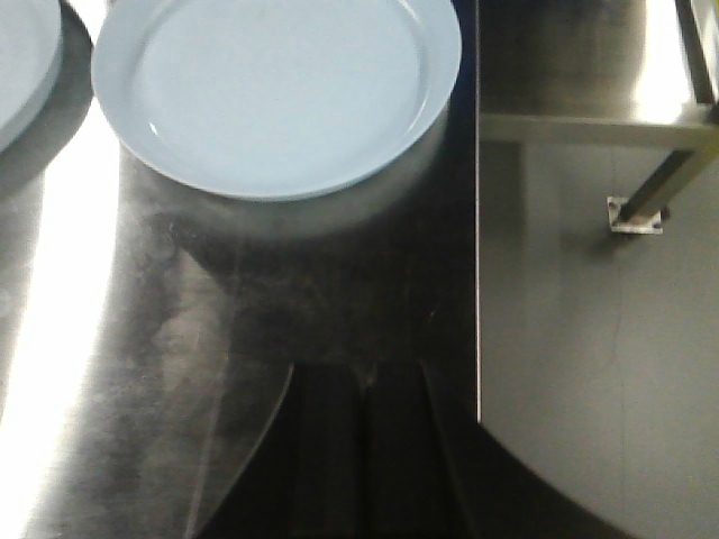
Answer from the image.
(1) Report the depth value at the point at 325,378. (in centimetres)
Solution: The point at 325,378 sits about 10.0cm away.
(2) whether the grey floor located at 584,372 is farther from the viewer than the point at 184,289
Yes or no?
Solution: yes
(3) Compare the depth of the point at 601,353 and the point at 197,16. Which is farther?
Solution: The point at 601,353 is the farther one.
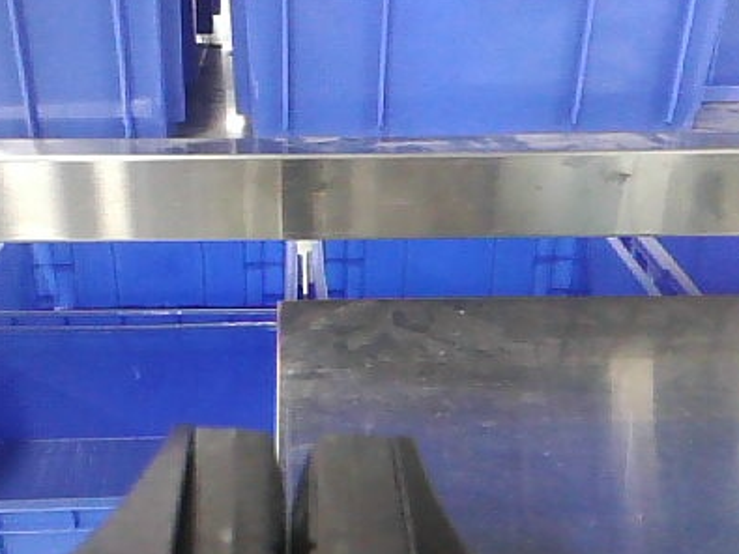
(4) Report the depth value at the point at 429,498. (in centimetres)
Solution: The point at 429,498 sits about 10.0cm away.
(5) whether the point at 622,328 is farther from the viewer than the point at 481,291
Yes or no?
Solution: no
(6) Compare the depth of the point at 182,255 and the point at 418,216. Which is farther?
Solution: The point at 182,255 is the farther one.
